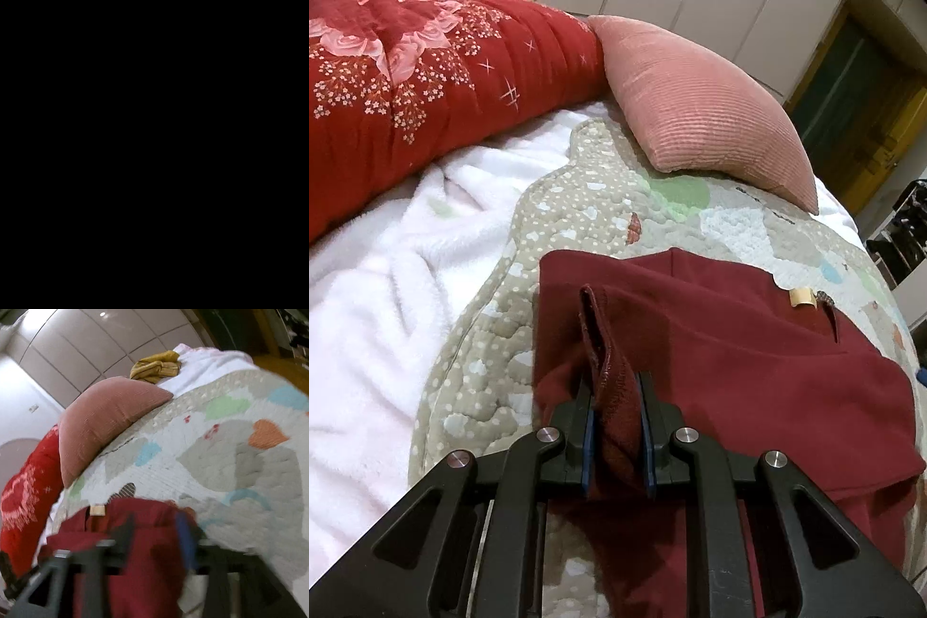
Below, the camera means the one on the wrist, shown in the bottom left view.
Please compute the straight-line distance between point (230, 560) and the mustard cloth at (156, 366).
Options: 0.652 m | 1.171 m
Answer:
0.652 m
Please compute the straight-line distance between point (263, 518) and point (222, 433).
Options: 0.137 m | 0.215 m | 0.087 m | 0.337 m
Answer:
0.137 m
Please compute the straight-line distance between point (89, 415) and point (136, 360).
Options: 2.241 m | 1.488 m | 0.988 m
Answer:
1.488 m
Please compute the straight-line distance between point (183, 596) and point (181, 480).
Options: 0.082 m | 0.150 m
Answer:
0.150 m
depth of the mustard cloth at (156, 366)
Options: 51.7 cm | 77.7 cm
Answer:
51.7 cm
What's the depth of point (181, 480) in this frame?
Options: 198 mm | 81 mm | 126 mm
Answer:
198 mm
